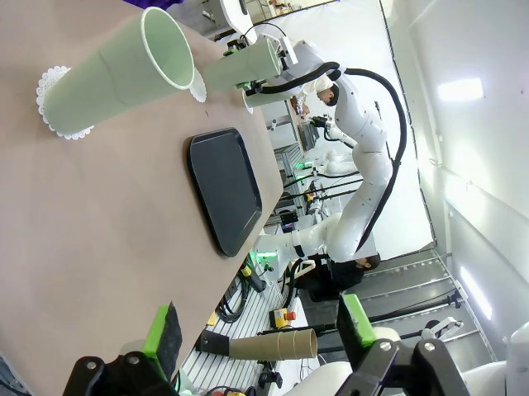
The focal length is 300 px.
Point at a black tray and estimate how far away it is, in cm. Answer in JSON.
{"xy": [221, 171], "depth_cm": 67.9}
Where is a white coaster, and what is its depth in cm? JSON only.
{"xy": [52, 76], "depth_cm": 26.7}
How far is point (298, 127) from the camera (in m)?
2.42
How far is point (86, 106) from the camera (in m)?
0.25
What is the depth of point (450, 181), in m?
3.61
